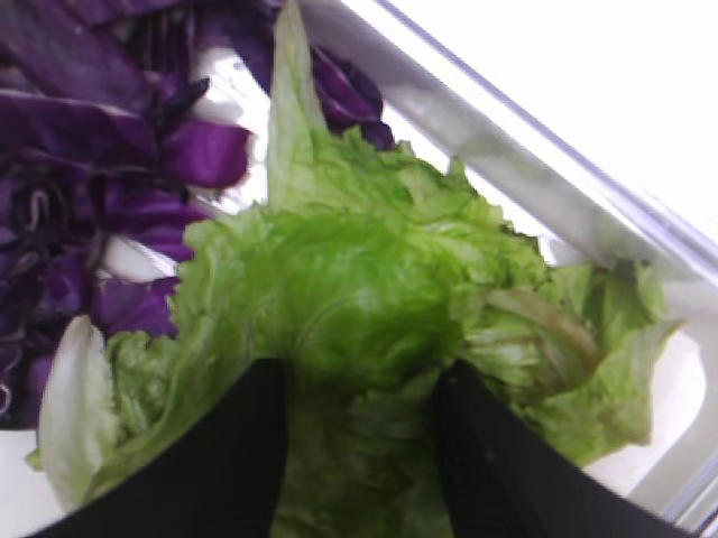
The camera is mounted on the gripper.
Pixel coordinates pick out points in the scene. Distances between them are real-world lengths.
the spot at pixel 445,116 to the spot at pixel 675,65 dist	5.9cm
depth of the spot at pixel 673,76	13.4cm
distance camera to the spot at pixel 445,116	12.4cm
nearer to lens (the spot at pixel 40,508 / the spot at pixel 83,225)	the spot at pixel 83,225
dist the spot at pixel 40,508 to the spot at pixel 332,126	13.0cm
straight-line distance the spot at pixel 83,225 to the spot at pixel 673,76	14.2cm
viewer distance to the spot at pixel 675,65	13.3cm
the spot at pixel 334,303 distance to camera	10.5cm
